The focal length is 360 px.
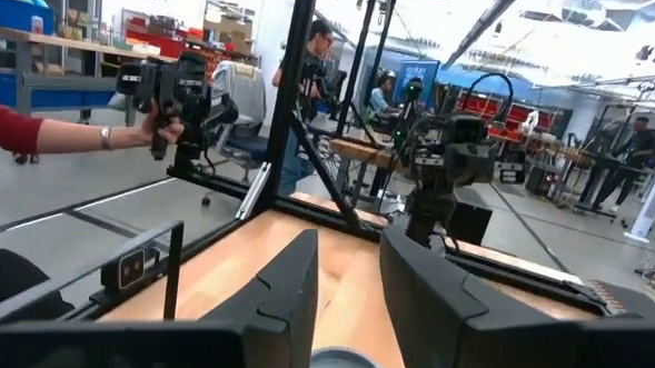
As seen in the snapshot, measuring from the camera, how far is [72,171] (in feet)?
10.18

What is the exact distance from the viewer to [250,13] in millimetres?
4696

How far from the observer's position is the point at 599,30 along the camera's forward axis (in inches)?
185.23

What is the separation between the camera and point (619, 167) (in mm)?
4866

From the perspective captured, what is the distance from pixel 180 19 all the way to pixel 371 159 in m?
3.77

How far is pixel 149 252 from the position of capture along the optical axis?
498 mm

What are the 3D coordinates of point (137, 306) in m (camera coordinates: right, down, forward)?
(-0.238, 0.153, 0.443)

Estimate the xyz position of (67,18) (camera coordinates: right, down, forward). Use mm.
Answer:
(-2284, -1454, 3115)

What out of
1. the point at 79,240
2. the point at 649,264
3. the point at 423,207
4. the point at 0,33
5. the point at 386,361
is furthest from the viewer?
the point at 649,264

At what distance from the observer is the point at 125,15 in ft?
14.19

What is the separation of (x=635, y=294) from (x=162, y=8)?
576.8 cm

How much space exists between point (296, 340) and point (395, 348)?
0.47 meters

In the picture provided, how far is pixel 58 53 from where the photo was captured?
10.786 ft

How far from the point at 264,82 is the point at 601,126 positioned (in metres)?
4.65

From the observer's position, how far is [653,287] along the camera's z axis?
3359 mm

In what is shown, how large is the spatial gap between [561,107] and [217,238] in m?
5.70

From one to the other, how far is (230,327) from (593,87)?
6.19 m

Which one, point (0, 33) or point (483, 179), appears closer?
point (483, 179)

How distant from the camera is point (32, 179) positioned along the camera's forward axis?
9.012 ft

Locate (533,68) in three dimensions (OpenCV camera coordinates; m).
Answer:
(2.804, -1.576, 4.958)

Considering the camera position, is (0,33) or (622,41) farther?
(622,41)

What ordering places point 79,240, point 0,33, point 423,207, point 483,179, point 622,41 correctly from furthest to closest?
point 622,41 → point 0,33 → point 79,240 → point 423,207 → point 483,179
